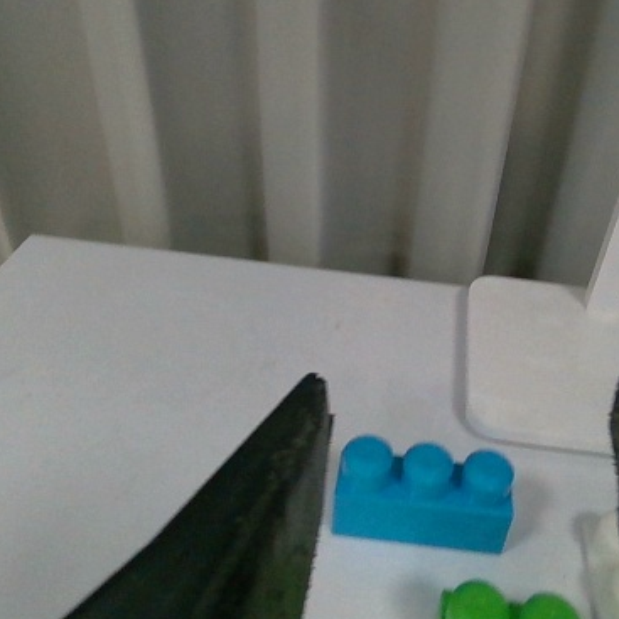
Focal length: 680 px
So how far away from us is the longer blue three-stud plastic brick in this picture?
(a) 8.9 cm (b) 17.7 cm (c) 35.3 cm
(c)
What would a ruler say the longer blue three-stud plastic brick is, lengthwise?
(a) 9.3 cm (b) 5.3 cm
(a)
